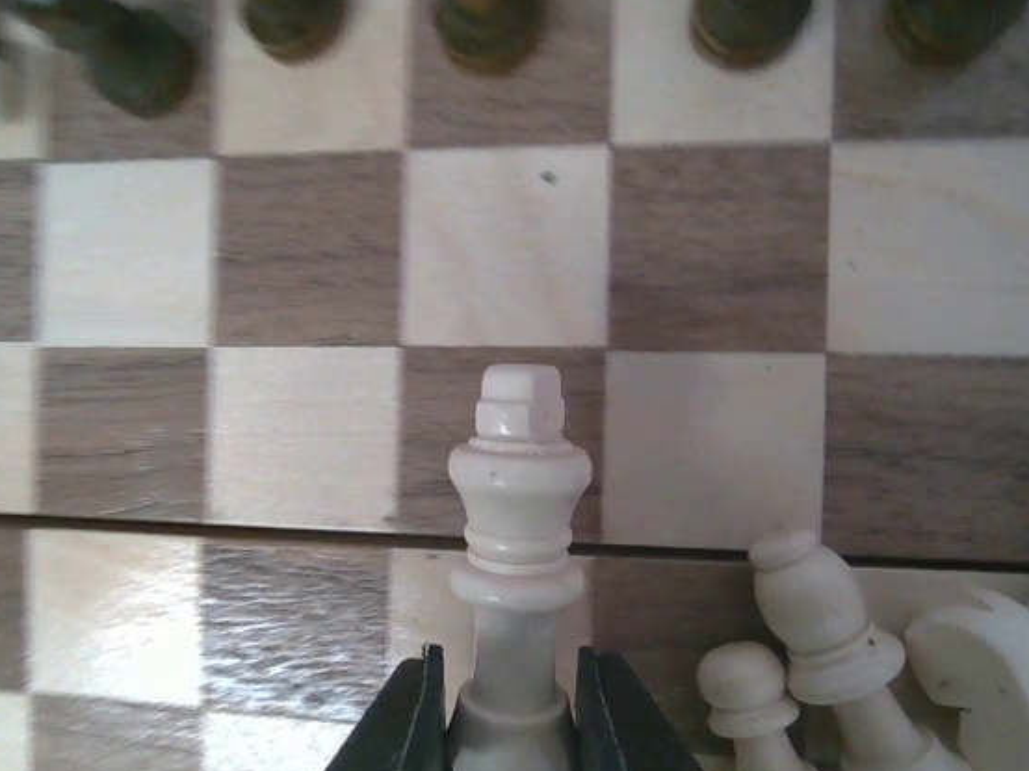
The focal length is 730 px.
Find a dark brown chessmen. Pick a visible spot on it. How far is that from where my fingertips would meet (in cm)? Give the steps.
Where the fingertips would meet: at (509, 695), depth ≈ 9.6 cm
Dark brown chessmen: at (738, 30), depth ≈ 9.7 cm
Forward = object depth - fingertip depth = 9.7 - 9.6 = 0.1 cm
Right of the fingertips ≈ 3.1 cm
Down from the fingertips ≈ -8.9 cm
Total distance = √(forward² + right² + down²) = √(0.1² + 3.1² + (-8.9)²) = 9.4 cm
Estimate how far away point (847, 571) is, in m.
0.092
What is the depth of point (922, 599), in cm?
9.9
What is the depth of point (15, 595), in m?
0.119
